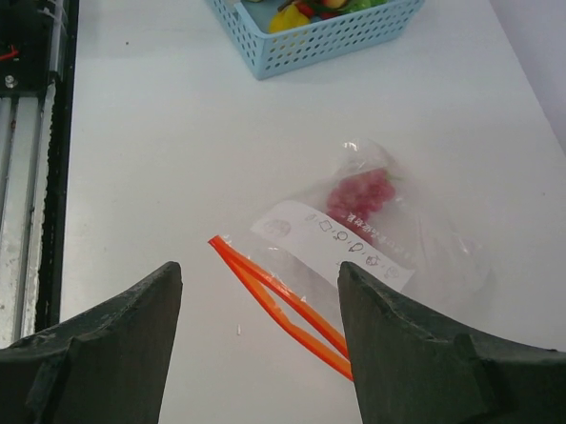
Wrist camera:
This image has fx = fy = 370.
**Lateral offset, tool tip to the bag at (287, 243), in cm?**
2 centimeters right

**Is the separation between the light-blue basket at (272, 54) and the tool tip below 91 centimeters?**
yes

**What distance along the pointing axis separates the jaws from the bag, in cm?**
12 centimeters

